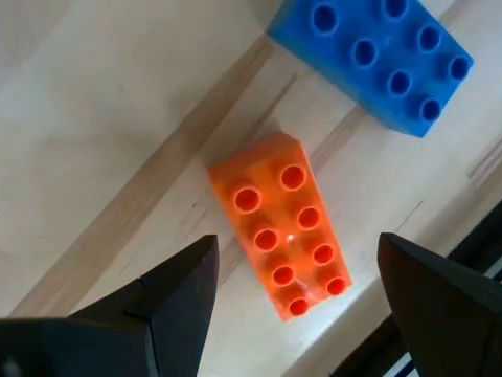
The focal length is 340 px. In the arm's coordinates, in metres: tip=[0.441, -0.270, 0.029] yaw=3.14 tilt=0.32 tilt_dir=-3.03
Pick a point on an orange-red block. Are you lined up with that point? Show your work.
Orange-red block: at (265, 186)
Going straight down, the gripper lands at: (289, 231)
Gap right in the image ≈ -0.008 m
Gap up in the image ≈ 0.017 m
Image right, in the arm's axes = (cos(yaw), sin(yaw)) = (cos(3.14), sin(3.14)) = (-1.000, 0.002)
Image up, in the arm's axes = (-sin(yaw), cos(yaw)) = (-0.002, -1.000)
Move = gap right × image right + gap up × image up = -0.008 × (-1.000, 0.002) + 0.017 × (-0.002, -1.000) = (0.008, -0.017) m
Target = tip + move = (0.441, -0.270) + (0.008, -0.017) = (0.449, -0.287) m
Length of the move = √(0.008² + (-0.017)²) = 0.019 m
Lined up (within 0.02 m)? 0.019 < 0.02, so yes
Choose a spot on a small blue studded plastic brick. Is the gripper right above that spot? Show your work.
Small blue studded plastic brick: at (379, 46)
Going straight down, the gripper lands at: (289, 231)
Gap right in the image ≈ 0.029 m
Gap up in the image ≈ 0.061 m
Image right, in the arm's axes = (cos(yaw), sin(yaw)) = (cos(3.14), sin(3.14)) = (-1.000, 0.002)
Image up, in the arm's axes = (-sin(yaw), cos(yaw)) = (-0.002, -1.000)
Move = gap right × image right + gap up × image up = 0.029 × (-1.000, 0.002) + 0.061 × (-0.002, -1.000) = (-0.029, -0.061) m
Target = tip + move = (0.441, -0.270) + (-0.029, -0.061) = (0.412, -0.331) m
Length of the move = √((-0.029)² + (-0.061)²) = 0.068 m
Lined up (within 0.02 m)? 0.068 ≥ 0.02, so no
